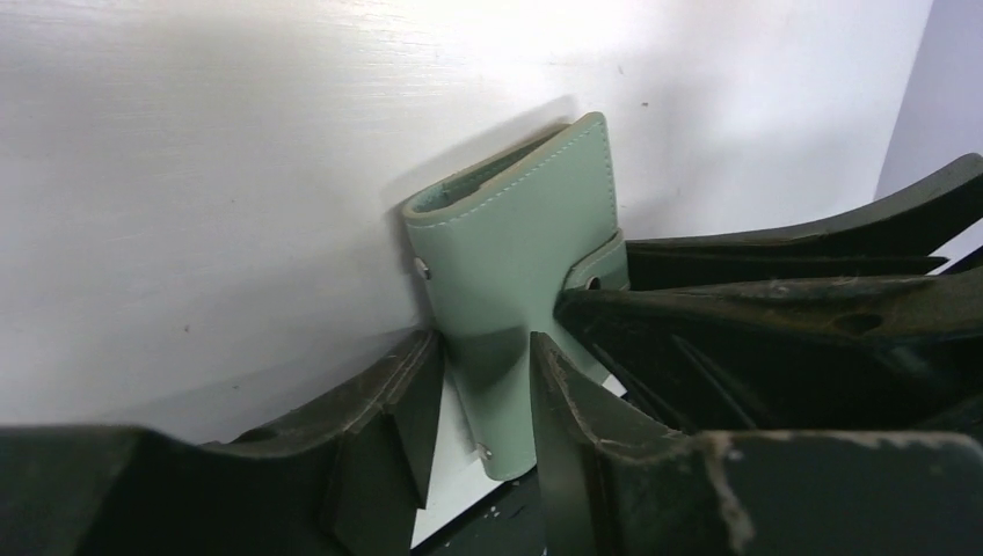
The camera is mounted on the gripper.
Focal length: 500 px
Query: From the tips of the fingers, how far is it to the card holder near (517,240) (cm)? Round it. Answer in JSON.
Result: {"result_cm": 3}
